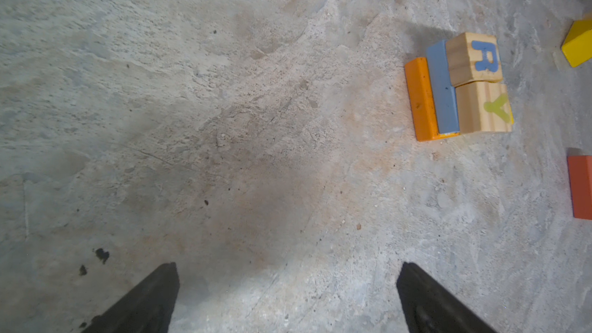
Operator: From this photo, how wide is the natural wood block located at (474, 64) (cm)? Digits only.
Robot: 3.3
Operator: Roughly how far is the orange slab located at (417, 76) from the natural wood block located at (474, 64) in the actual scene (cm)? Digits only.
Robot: 3.5
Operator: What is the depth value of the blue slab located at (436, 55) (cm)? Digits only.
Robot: 17.1
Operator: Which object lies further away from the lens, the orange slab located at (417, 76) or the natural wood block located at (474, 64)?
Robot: orange slab
